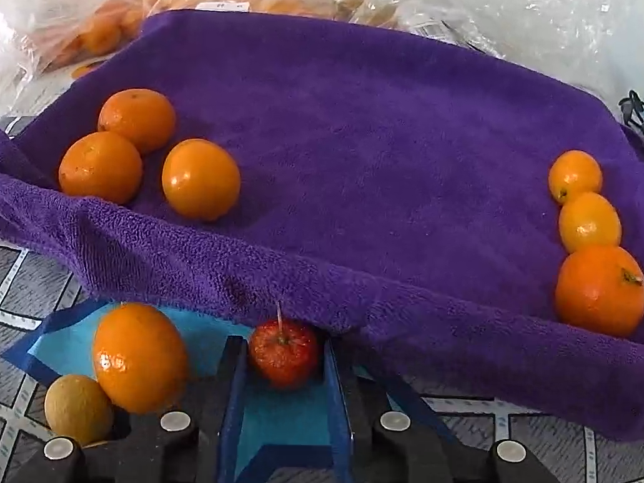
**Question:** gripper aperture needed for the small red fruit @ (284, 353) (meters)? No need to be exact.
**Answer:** roughly 0.02 m

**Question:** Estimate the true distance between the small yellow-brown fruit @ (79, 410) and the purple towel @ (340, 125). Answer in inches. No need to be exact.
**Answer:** roughly 7 in

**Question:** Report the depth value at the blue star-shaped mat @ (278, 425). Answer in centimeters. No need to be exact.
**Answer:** roughly 11 cm

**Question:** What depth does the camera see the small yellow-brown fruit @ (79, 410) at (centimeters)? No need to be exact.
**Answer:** roughly 10 cm

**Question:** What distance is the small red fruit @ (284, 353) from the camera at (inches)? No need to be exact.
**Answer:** roughly 4 in

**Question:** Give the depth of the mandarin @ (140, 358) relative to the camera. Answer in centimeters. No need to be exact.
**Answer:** roughly 10 cm

